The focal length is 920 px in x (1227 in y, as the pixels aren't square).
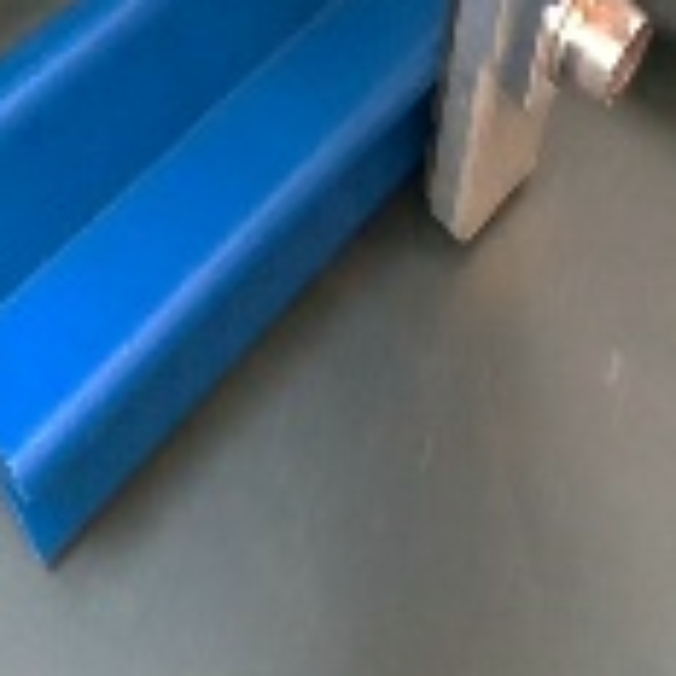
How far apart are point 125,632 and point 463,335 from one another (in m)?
0.056

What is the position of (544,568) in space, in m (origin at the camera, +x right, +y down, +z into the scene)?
(0.026, 0.022, 0.118)

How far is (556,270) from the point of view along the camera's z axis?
13.9 centimetres

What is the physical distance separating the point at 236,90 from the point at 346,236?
0.024 metres

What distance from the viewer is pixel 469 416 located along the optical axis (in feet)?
0.419

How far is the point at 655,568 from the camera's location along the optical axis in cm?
11.8

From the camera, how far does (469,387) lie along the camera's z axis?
0.130 metres

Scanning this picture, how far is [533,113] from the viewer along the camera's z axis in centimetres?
13.2

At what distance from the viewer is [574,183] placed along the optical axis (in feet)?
0.479

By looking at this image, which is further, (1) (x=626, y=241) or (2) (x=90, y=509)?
(1) (x=626, y=241)

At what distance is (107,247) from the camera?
127 millimetres

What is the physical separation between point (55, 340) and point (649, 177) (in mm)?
93

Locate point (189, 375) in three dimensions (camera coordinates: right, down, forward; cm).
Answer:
(-2.1, 0.4, 12.7)

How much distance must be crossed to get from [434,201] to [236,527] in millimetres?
49

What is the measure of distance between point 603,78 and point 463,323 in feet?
0.107

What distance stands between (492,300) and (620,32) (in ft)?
0.113

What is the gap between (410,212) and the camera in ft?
0.470

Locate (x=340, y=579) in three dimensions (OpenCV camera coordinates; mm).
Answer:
(0, 23, 117)

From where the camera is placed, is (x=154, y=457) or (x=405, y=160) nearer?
(x=154, y=457)

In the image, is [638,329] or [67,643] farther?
[638,329]

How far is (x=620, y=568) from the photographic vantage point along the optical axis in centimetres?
11.8
